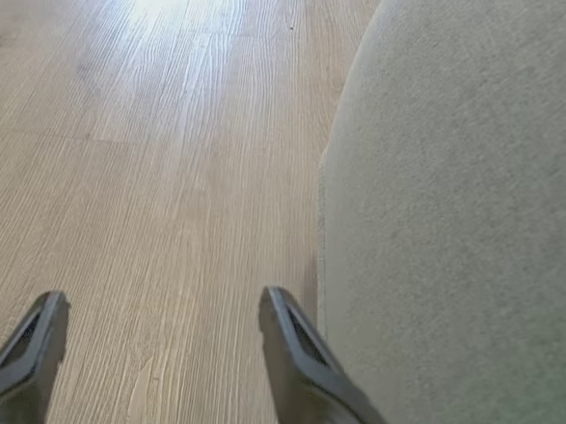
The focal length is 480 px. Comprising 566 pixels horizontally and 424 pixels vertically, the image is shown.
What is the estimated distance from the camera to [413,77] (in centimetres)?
25.8

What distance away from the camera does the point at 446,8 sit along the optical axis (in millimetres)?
244

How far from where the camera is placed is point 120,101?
2.083 ft

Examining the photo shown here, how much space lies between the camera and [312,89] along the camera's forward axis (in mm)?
724

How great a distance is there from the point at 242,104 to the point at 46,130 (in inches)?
10.58

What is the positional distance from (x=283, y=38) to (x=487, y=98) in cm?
67.1

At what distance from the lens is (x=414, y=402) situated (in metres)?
0.175

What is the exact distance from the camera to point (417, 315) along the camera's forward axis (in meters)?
0.188

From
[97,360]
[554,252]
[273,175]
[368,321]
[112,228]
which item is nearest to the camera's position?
[554,252]

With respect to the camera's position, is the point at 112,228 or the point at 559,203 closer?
the point at 559,203

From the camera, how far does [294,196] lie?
0.572 metres

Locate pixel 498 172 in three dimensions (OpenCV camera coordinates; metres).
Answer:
(0.064, -0.012, 0.169)

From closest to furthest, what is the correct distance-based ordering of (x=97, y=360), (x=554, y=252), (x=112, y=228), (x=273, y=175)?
(x=554, y=252)
(x=97, y=360)
(x=112, y=228)
(x=273, y=175)

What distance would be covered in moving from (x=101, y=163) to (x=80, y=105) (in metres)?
0.123

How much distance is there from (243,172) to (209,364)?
0.249 metres

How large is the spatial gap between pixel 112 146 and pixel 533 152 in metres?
0.505

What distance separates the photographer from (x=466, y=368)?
0.503 feet

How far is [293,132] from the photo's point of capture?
2.130 feet

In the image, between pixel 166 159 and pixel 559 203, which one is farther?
pixel 166 159

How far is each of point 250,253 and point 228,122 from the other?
8.56 inches

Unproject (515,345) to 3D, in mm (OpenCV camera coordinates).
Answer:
(58, 34, 139)

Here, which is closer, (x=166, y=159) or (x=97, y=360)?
(x=97, y=360)

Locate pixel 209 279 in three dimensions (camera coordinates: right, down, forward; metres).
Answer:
(-0.071, 0.068, 0.470)
